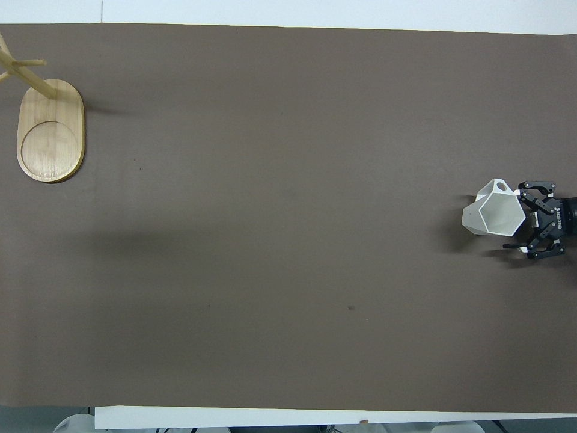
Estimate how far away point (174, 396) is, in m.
0.817
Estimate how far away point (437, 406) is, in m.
0.821
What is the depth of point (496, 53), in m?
0.883
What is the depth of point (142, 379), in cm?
82.1
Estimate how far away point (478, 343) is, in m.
0.837
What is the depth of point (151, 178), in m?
0.856
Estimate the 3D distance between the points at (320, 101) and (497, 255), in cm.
49.0
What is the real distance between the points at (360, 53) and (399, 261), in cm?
45.2
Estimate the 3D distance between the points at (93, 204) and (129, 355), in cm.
31.9
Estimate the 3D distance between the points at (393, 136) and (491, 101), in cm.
22.2
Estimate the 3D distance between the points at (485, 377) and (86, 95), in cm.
100.9
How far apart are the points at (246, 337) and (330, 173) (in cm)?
37.9
